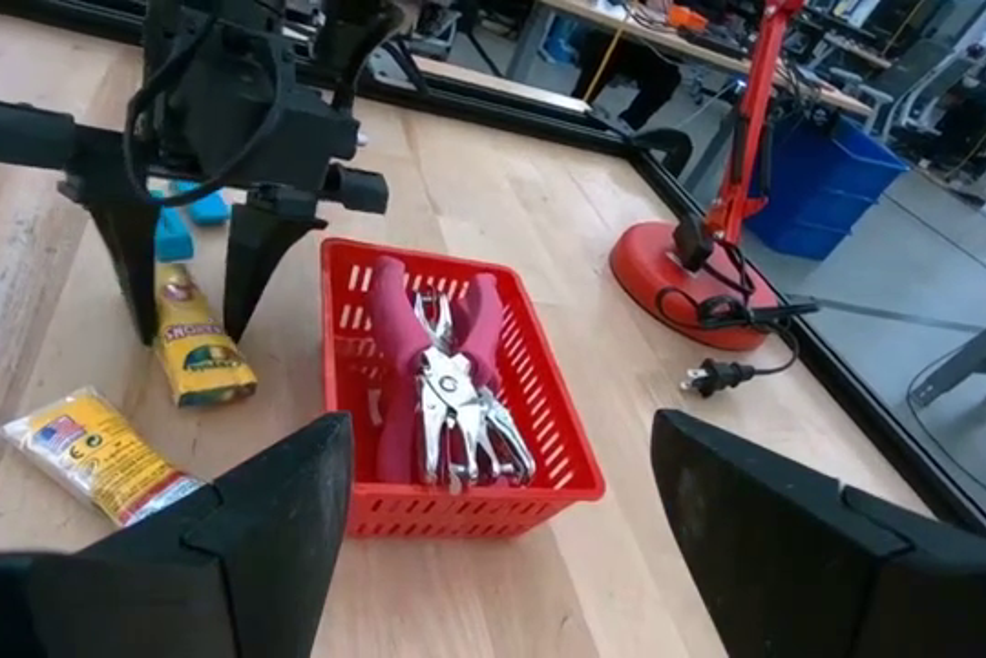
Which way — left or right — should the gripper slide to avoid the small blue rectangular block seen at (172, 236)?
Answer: right
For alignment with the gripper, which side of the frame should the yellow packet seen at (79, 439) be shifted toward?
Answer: right
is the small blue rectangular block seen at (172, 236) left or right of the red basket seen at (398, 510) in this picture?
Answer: left
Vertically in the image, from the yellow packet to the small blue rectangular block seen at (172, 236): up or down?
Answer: up
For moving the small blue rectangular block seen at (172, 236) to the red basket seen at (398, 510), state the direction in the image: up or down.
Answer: down
